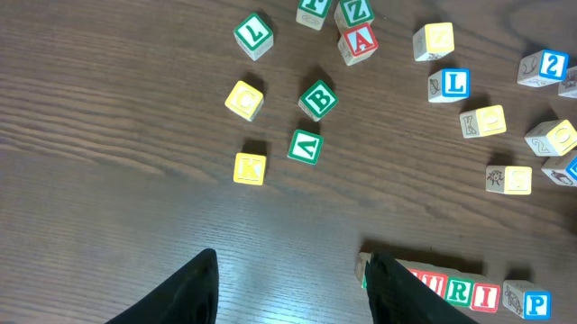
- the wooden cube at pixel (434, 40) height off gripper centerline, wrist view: up: 5.3 cm
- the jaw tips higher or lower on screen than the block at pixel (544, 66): lower
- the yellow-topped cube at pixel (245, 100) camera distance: 29.9 cm
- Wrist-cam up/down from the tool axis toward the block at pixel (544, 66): up
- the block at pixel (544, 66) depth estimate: 31.1 cm
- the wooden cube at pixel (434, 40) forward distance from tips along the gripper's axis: 26.1 cm
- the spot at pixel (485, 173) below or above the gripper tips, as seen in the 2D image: above
